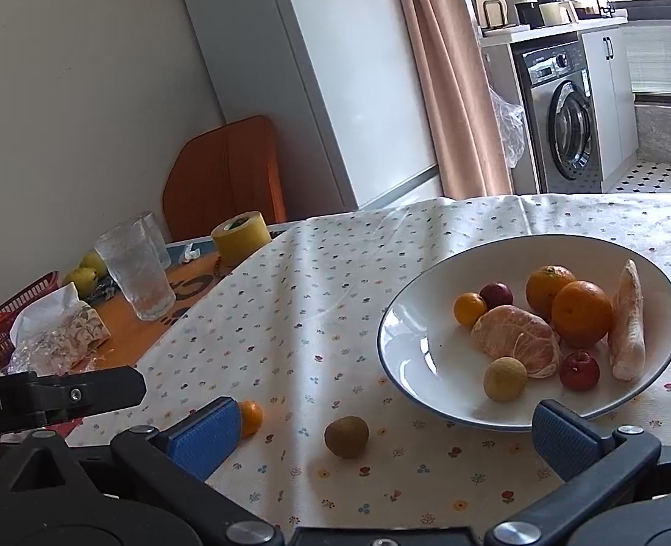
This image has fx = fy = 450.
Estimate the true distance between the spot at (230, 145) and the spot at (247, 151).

0.1 meters.

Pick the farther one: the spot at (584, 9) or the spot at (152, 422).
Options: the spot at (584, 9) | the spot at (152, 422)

the spot at (584, 9)

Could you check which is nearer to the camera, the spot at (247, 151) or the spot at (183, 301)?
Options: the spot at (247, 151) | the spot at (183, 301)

the spot at (183, 301)

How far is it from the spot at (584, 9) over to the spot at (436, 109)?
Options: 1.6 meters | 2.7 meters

1.6 meters

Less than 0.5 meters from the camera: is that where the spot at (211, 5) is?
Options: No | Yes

No

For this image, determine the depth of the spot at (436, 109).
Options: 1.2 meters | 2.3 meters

1.2 meters

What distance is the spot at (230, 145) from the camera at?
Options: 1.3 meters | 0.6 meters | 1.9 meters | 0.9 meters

1.3 meters

